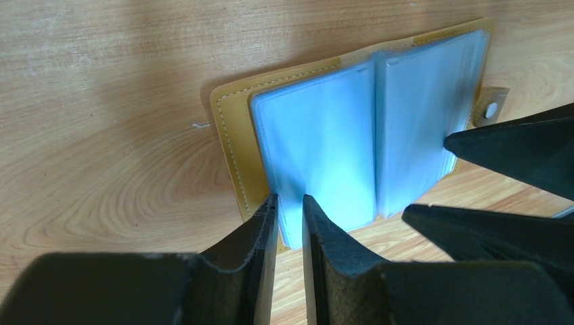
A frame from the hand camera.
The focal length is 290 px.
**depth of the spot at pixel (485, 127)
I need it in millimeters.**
around 160 mm

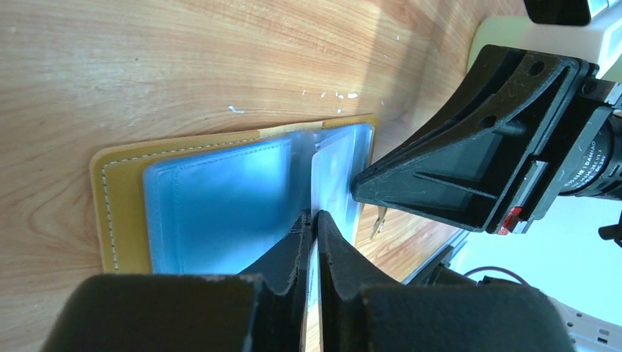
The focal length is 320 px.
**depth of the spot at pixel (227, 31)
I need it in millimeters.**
around 106 mm

